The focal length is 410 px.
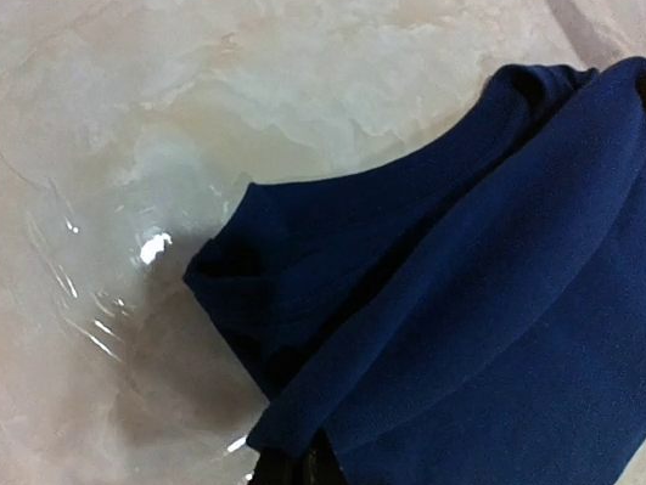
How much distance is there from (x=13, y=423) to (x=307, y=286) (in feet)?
0.368

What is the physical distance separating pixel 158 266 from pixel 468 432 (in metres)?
0.129

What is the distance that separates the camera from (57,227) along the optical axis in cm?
11.4

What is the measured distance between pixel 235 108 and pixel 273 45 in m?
0.031

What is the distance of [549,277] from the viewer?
13.2cm

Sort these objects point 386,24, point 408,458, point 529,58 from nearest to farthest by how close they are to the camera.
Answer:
point 408,458 < point 386,24 < point 529,58

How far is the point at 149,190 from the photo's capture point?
126mm

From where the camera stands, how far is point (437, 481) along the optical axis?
140 millimetres

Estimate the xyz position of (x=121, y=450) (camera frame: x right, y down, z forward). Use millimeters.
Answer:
(-66, 70, 115)

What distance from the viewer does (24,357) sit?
10.7 cm

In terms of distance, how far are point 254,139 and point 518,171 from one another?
0.320 feet

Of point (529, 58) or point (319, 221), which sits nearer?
point (319, 221)

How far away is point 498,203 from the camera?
13.6 cm

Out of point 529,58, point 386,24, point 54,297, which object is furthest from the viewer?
point 529,58

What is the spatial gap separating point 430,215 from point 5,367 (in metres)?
0.159

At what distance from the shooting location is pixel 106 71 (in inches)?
4.81

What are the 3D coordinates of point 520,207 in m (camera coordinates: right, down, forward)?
(0.071, -0.012, 0.137)

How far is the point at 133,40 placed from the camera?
0.413 ft

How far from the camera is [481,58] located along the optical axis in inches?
7.05

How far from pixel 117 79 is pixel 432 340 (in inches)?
5.36

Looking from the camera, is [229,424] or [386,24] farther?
[386,24]

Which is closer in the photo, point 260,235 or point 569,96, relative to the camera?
point 260,235

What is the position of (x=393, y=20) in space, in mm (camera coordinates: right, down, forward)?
(32, -98, 164)
